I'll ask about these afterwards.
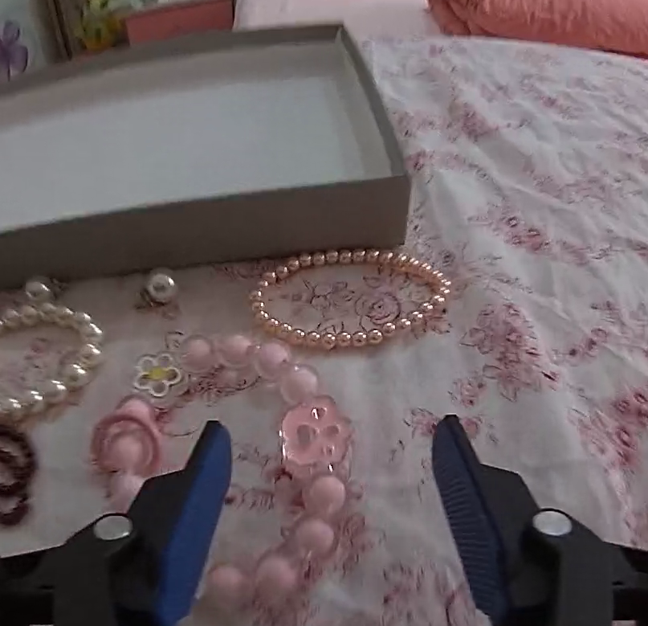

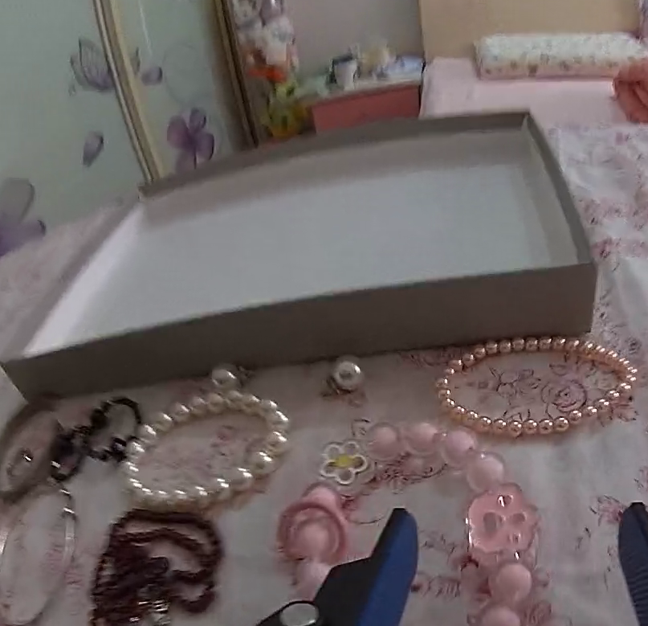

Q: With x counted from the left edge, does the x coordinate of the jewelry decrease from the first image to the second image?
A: no
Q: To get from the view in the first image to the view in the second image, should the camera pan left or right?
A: left
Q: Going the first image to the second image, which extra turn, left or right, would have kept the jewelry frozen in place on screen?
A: right
